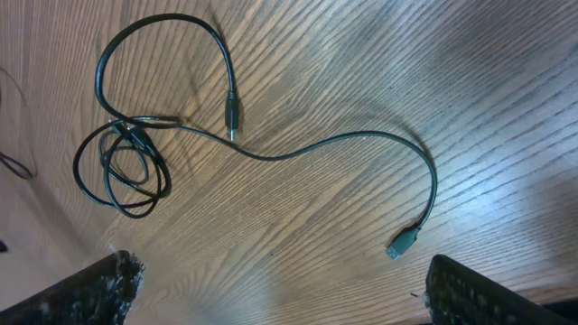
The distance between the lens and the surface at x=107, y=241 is 58.0 cm.
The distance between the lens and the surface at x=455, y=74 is 20.2 cm.
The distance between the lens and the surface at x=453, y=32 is 19.0 cm.
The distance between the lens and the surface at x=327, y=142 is 26.7 cm.
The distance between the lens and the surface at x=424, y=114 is 22.3 cm.
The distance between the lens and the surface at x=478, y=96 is 20.3 cm.
